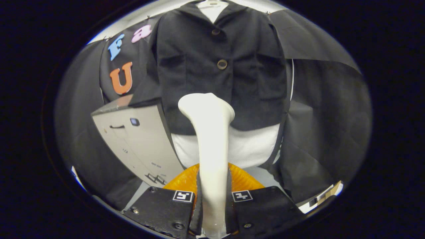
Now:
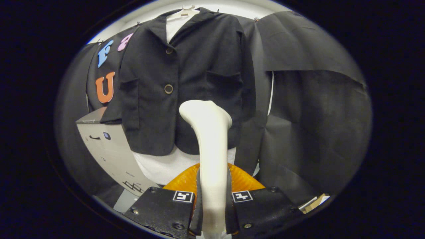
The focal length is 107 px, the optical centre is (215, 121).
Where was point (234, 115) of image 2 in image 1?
[279, 92]
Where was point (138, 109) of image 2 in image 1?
[184, 84]
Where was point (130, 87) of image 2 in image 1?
[174, 63]
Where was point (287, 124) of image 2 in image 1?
[309, 109]
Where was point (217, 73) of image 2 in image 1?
[265, 55]
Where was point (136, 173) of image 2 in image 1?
[164, 163]
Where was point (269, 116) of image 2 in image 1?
[291, 101]
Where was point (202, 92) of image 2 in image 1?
[253, 69]
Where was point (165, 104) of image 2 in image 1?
[218, 79]
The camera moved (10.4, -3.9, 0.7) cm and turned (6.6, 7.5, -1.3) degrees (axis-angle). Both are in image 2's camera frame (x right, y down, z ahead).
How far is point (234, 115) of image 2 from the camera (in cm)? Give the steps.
In image 1: (279, 92)
Lens distortion: too large to triangulate
Depth ≈ 27.7 cm
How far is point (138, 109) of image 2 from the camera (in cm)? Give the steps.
In image 1: (184, 84)
Lens distortion: too large to triangulate
Depth ≈ 23.2 cm
